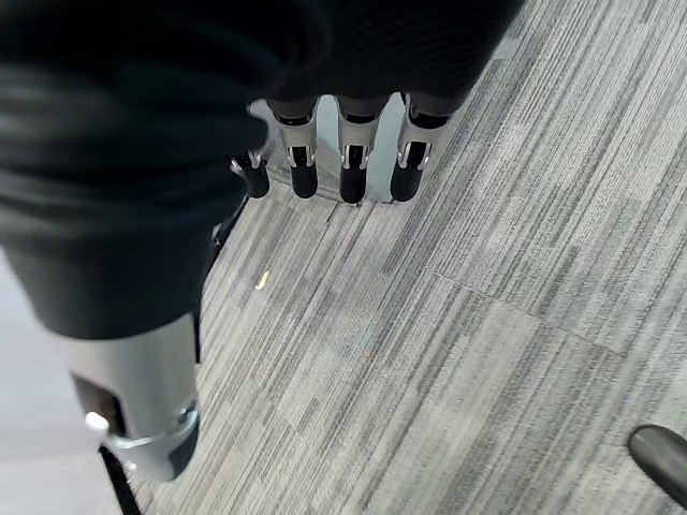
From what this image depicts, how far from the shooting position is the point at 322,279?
86.5 centimetres

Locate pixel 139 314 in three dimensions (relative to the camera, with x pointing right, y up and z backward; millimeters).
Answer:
(-39, -9, -70)

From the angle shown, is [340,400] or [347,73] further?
[340,400]

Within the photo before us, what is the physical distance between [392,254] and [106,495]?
42.99 inches

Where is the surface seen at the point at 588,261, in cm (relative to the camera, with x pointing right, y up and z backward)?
(41.9, 2.0, -54.4)

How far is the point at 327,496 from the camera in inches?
27.56

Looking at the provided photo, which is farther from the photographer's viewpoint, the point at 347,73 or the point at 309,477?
the point at 309,477

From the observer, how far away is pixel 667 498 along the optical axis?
1.376 ft

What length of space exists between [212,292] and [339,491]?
2.351 ft

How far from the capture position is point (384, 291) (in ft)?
2.461

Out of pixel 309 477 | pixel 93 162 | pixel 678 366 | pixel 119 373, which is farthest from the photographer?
pixel 309 477

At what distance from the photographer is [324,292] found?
84.9 cm

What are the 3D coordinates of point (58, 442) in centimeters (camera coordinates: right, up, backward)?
(-80.9, -51.0, -102.1)

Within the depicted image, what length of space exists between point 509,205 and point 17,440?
1.370 meters

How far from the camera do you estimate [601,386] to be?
492mm

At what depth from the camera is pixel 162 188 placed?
0.061m

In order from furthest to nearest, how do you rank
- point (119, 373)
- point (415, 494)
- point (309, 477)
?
point (309, 477) → point (415, 494) → point (119, 373)

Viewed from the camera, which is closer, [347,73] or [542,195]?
[347,73]

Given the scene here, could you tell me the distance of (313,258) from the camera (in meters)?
0.905

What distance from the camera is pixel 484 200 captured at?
2.198 ft

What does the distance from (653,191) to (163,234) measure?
710 millimetres

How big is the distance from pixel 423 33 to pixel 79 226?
75mm

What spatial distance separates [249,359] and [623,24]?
107.8cm
